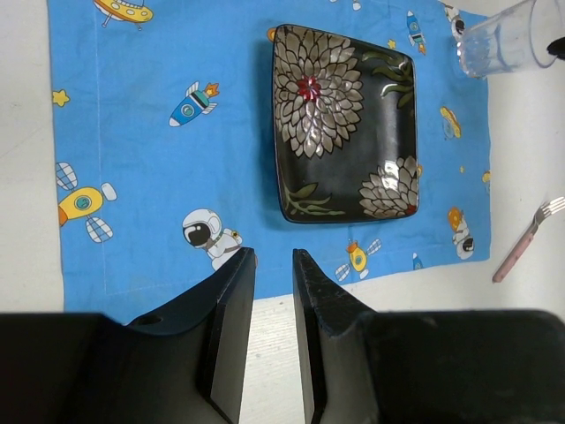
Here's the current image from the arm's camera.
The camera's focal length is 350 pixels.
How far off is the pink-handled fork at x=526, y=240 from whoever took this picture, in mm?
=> 570 mm
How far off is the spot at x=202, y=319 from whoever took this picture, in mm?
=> 73 mm
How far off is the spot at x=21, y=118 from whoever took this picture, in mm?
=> 247 mm
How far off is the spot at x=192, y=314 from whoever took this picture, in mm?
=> 78 mm
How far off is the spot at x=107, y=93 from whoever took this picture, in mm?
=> 273 mm
